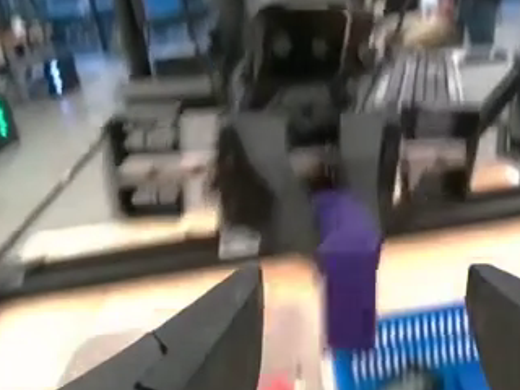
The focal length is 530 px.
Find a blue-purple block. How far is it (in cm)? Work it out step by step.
Pixel: (351, 239)
Edges: (321, 271), (376, 269)
Size in the image = √((376 − 321)² + (271 − 269)²) = 55 px
Physical size ≈ 1.6 cm
Distance from the camera = focal length × physical size ÷ size in the image = 530 × 1.6 ÷ 55 = 15.4 cm
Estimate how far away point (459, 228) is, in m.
0.667
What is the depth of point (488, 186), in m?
0.732
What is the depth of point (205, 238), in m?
0.699
